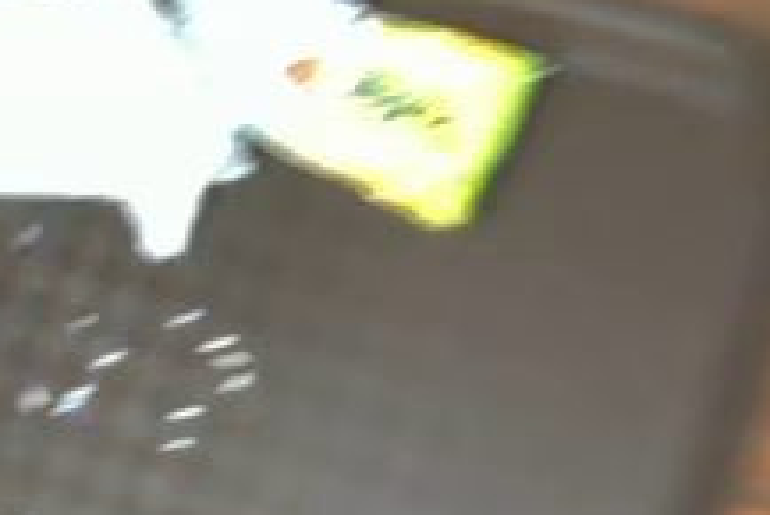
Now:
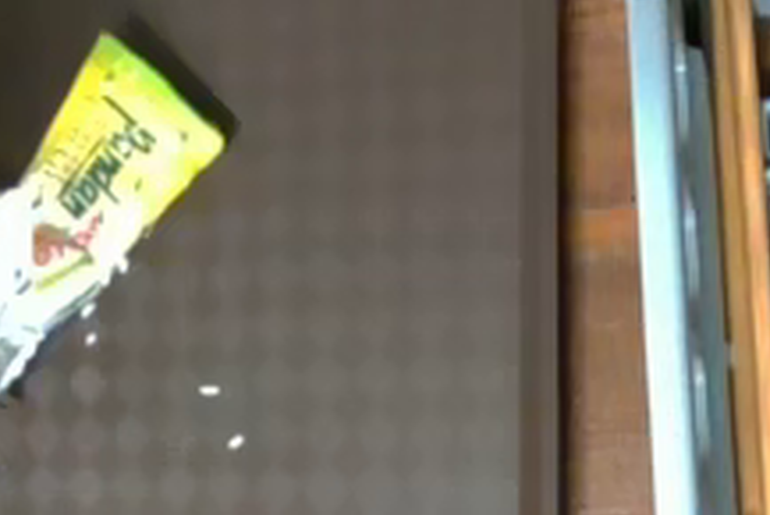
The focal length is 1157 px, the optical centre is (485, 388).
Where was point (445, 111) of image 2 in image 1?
[636, 351]
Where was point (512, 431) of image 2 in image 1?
out of view
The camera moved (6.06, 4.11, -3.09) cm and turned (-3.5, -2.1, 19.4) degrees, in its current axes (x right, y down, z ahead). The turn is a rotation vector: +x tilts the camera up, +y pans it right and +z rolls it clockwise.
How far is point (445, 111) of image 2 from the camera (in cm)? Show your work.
In image 1: (636, 351)
Lens distortion: small
With the camera's turn undone = (636, 351) rotated by (3.5, 2.1, -19.4) degrees = (646, 225)
Disparity in x = 646 − 445 = 201 px
Pixels from centre = 646 − 485 = 161 px
Depth = (focal length × move right − pixels from centre × move ahead) / disparity = (1157 × 6.06 − 161 × (-3.09)) / 201 = (7011.42 − (-497.49)) / 201 = 7508.91 / 201 = 37.4 cm
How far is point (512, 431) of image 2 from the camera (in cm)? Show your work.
In image 1: out of view, so can't triangulate
Depth ≈ 36.2 cm
